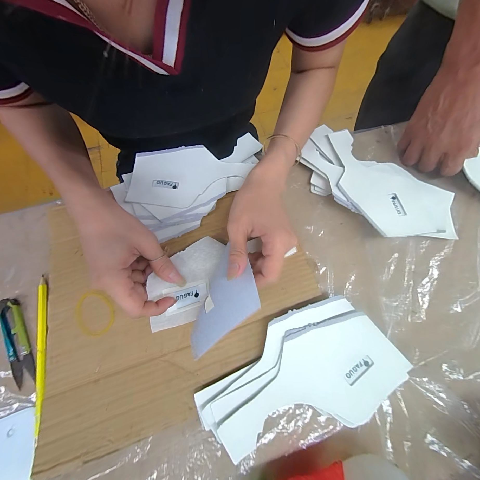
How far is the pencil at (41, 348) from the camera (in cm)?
22.5
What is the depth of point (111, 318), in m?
0.238
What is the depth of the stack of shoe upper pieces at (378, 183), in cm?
29.9
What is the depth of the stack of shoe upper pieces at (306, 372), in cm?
21.8
